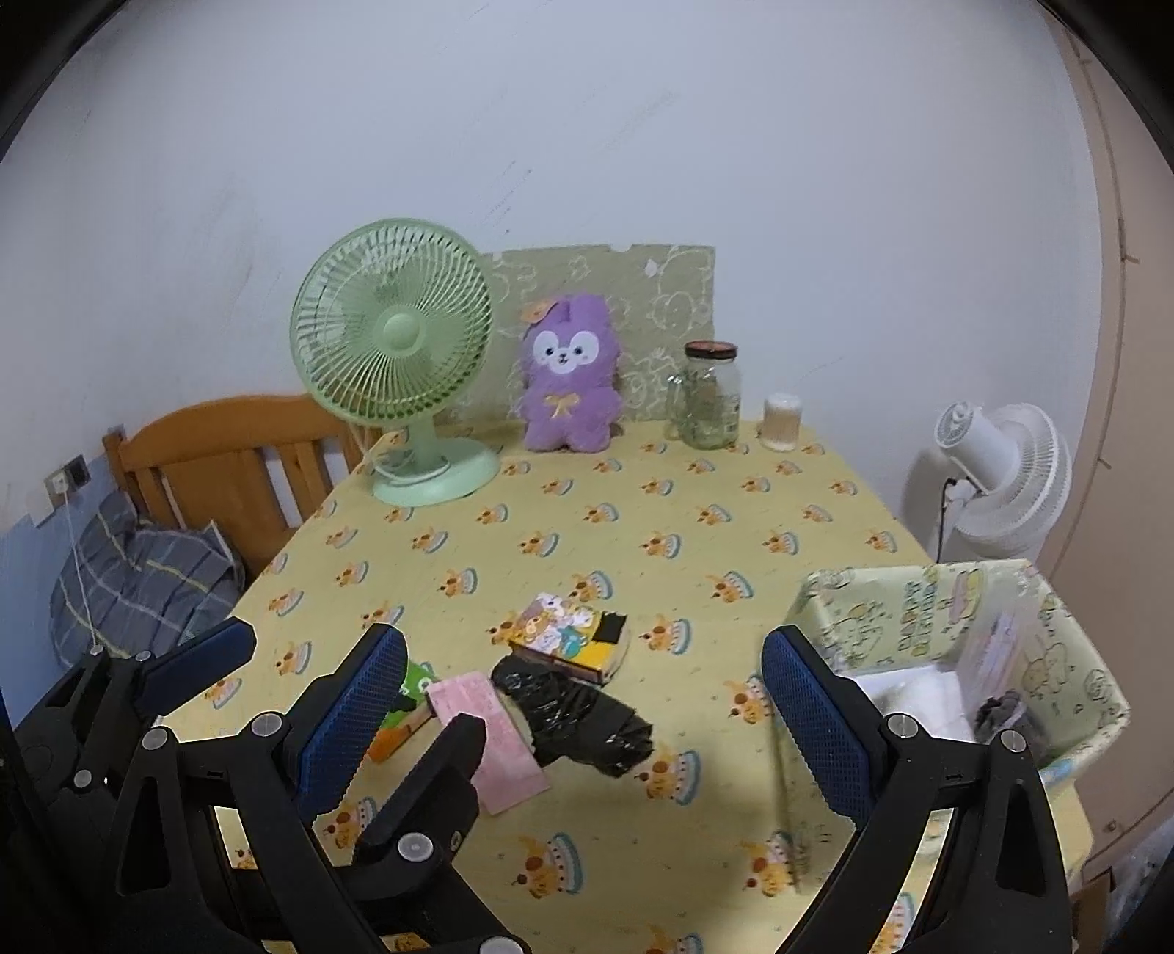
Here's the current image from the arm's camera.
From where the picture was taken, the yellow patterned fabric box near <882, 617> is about 222 millimeters away.
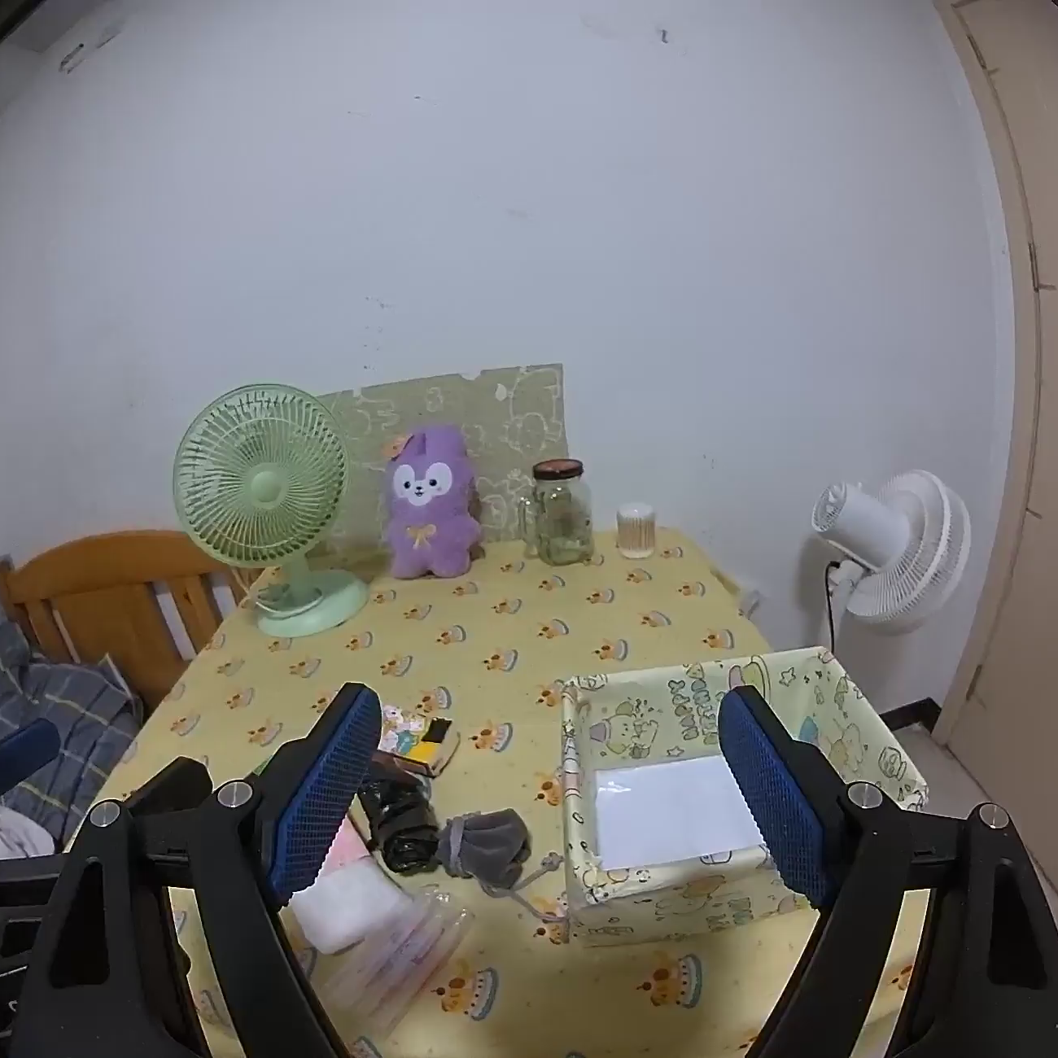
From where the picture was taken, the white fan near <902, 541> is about 660 millimeters away.
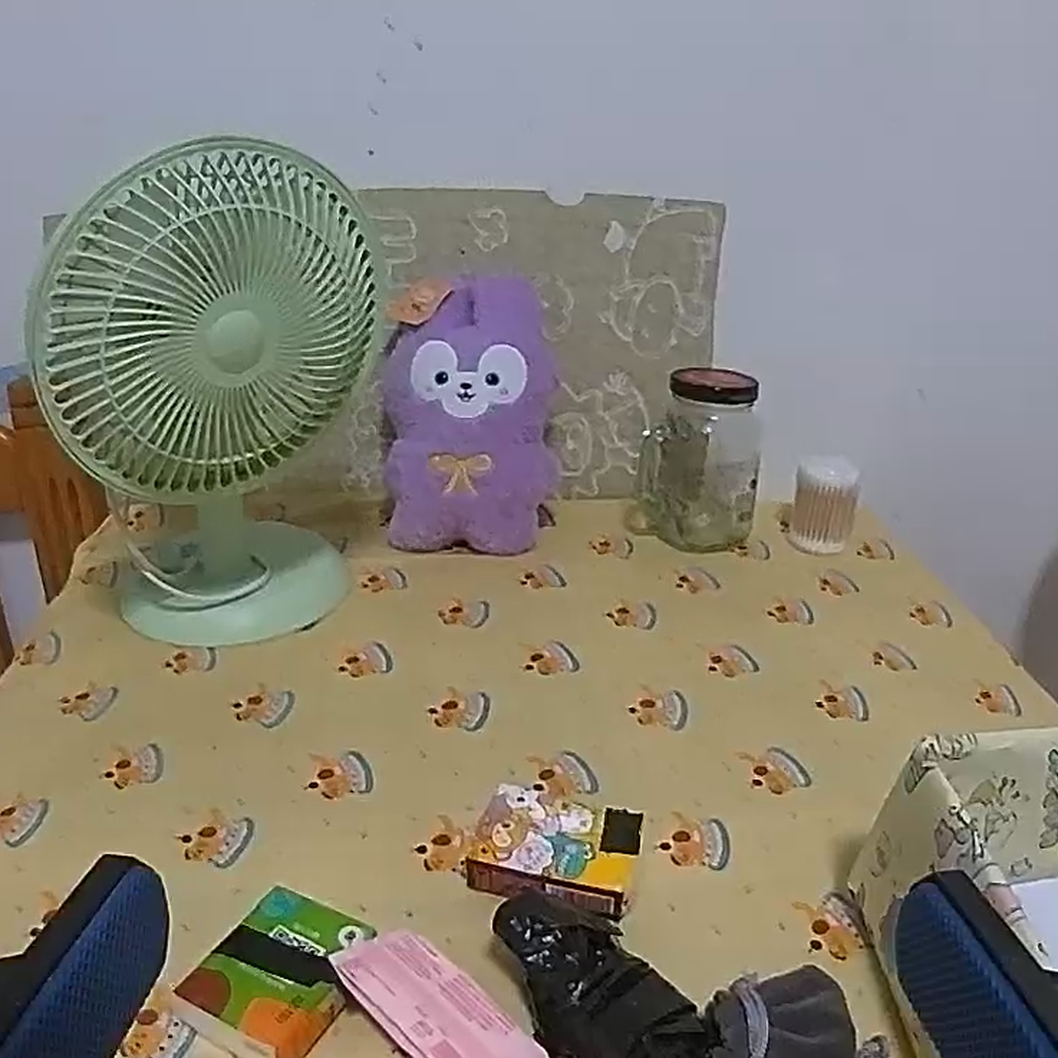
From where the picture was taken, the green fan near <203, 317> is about 429 millimeters away.
